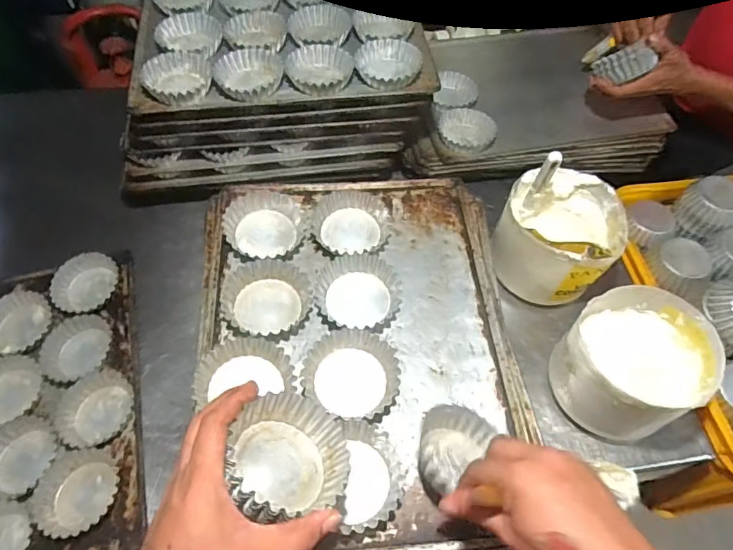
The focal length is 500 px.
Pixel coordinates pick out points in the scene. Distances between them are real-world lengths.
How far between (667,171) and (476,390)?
2.973 ft

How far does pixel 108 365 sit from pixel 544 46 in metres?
1.008

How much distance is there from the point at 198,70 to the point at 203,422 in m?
0.572

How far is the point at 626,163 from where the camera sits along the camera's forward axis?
0.918 metres

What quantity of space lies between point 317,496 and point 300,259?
306 mm

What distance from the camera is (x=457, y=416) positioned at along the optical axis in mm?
505

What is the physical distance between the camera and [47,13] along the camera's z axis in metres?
1.529

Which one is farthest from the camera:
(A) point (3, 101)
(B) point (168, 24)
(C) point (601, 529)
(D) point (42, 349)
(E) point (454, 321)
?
(A) point (3, 101)

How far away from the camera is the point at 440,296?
60.7cm

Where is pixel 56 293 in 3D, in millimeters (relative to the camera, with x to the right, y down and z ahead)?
(-478, 29, 773)

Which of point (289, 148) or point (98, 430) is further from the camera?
point (289, 148)

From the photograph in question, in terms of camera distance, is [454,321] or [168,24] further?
[168,24]

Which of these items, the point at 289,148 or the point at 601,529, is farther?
the point at 289,148

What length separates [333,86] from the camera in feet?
2.361

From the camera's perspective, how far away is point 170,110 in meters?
0.710

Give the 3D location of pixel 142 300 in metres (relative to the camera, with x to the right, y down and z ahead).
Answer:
(-0.349, 0.040, 0.785)

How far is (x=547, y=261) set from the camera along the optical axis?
2.317 feet

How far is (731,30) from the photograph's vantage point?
93.3cm

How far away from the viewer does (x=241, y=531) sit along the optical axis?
33.1cm

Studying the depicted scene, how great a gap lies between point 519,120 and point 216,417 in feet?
2.798

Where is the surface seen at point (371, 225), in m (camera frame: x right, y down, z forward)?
(0.007, -0.065, 0.662)

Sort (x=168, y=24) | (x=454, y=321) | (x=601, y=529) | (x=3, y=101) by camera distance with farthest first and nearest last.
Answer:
(x=3, y=101), (x=168, y=24), (x=454, y=321), (x=601, y=529)

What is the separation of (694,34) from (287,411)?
1.117 metres
